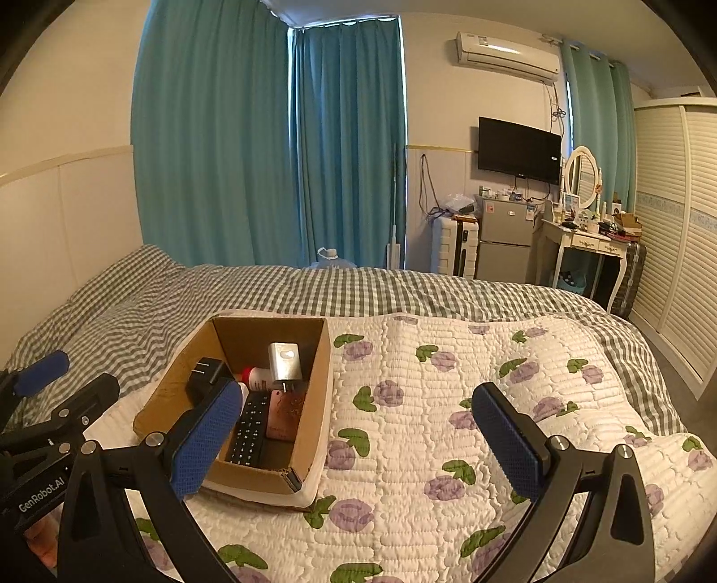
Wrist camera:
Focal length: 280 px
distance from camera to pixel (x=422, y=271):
2285 millimetres
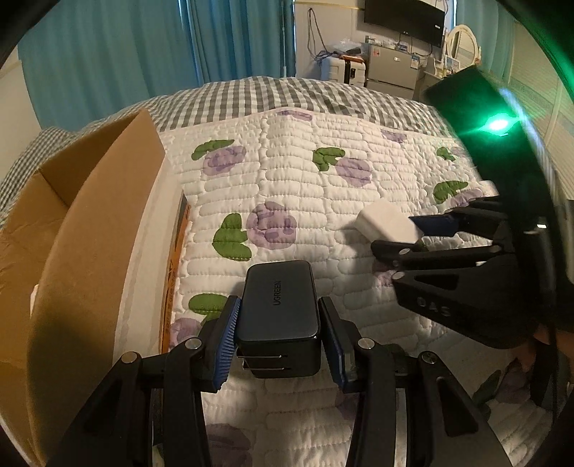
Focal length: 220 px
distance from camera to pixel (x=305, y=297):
109 millimetres
